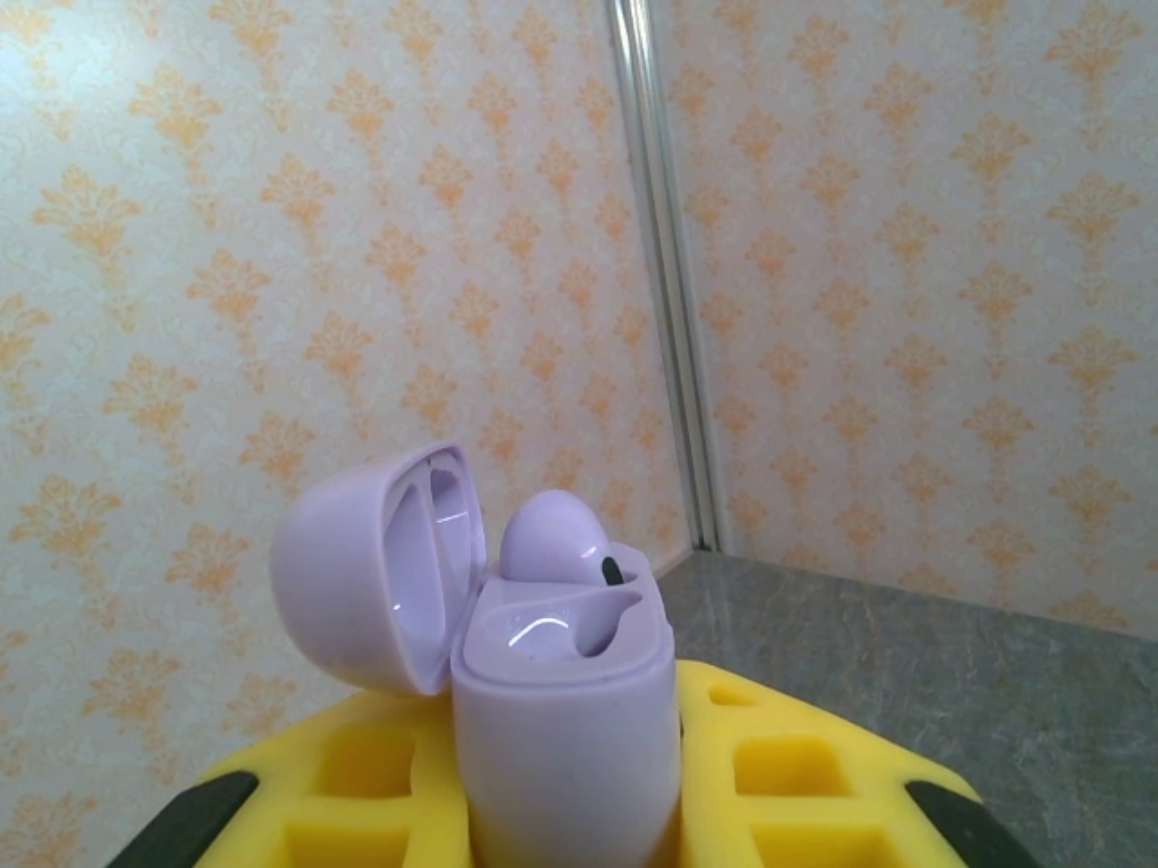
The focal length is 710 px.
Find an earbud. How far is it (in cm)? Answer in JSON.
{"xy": [556, 541], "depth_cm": 8.3}
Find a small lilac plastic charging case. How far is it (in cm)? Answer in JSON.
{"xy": [556, 669], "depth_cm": 6.4}
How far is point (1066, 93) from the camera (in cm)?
55.1
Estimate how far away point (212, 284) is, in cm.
50.7
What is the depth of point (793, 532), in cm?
85.3
